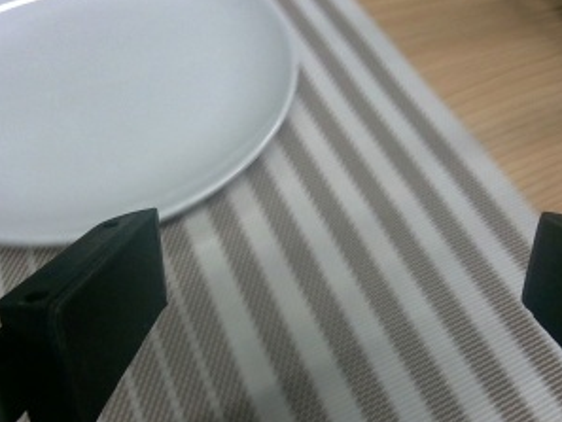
[request] Depth check: which is nearer the camera, pixel 209,330 or pixel 235,25?
[reply] pixel 209,330
[request] At what distance from the camera does pixel 246,214 appear?
[reply] approximately 18.7 cm
[request] Can you see whether pixel 375,258 or pixel 368,70 is farther from the camera?
[reply] pixel 368,70
[request] Determine whether pixel 273,154 is located at a distance greater than 10 cm from the camera.
[reply] yes
[request] Kindly provide the distance between pixel 209,330 and pixel 246,214.
[reply] approximately 5.3 cm
[request] the depth at pixel 436,328?
[reply] approximately 15.9 cm
[request] Report the point-to-point distance between pixel 436,328 and pixel 235,25.
[reply] approximately 19.4 cm
